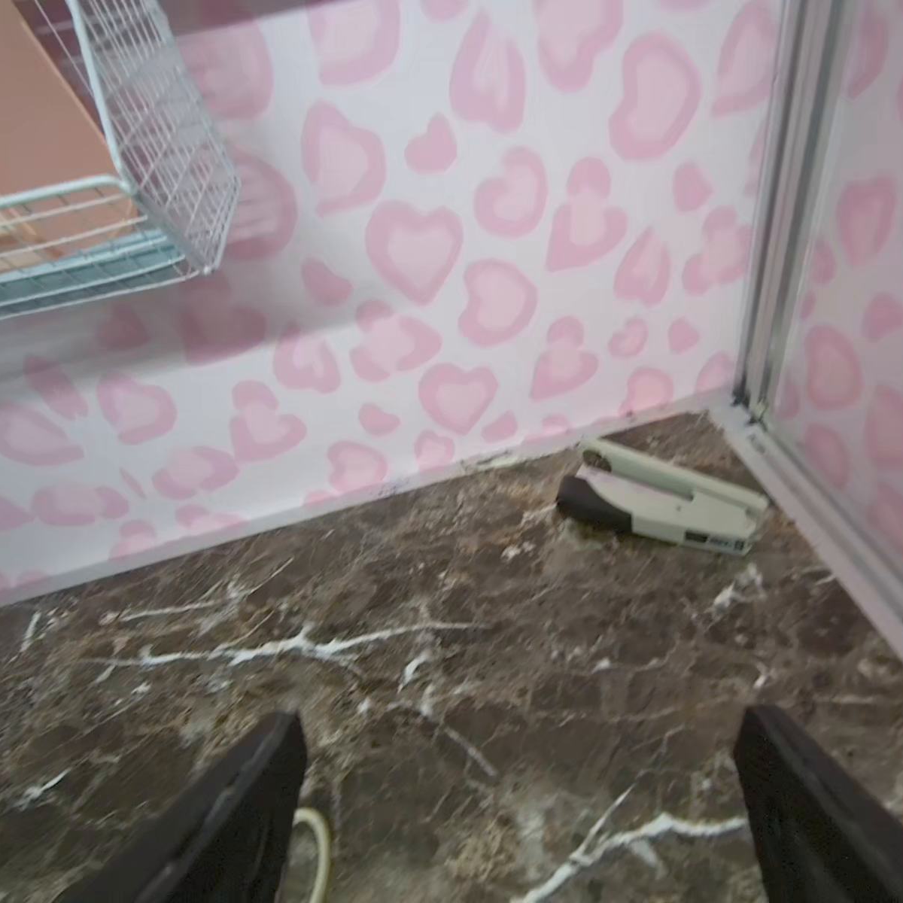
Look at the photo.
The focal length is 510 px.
Operator: Please work out how wide the stapler is. A rough figure will do.
Robot: Around 0.06 m.
Operator: What's the real length of the stapler, longest dimension? A rough figure will do.
Robot: Around 0.14 m.
